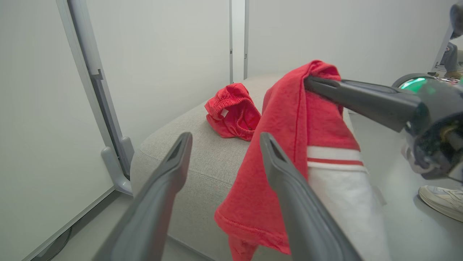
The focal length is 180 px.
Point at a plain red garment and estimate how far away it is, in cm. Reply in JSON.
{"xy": [233, 116], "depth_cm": 41.0}
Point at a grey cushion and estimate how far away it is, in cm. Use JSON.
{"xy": [217, 152], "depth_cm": 38.0}
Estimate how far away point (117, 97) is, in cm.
62.6
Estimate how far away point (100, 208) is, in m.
0.663
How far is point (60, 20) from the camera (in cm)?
43.6
